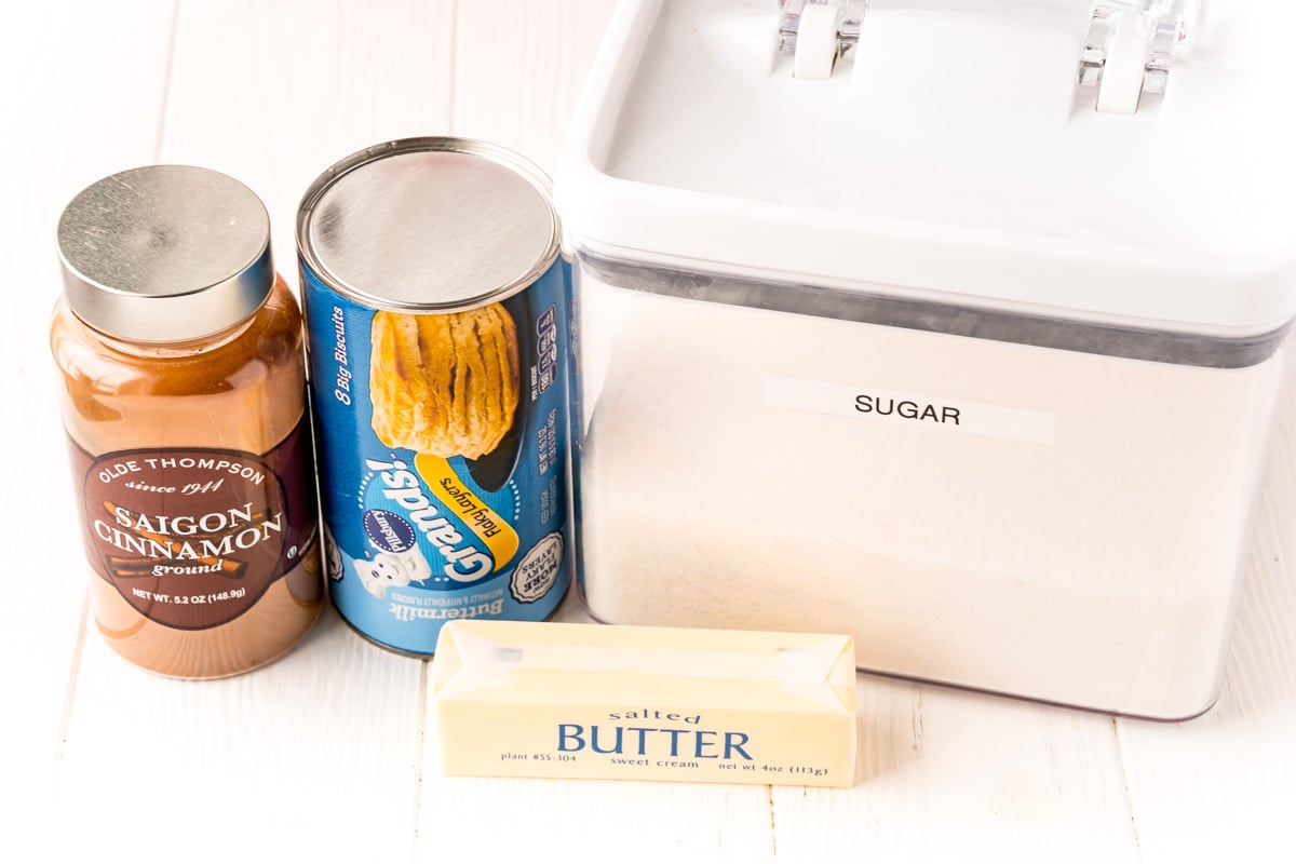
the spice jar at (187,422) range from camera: 27.2 inches
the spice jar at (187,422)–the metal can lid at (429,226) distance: 3.4 inches
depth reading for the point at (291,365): 27.9 inches
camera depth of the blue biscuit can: 27.3 inches
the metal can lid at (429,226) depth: 27.7 inches
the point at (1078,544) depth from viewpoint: 28.1 inches
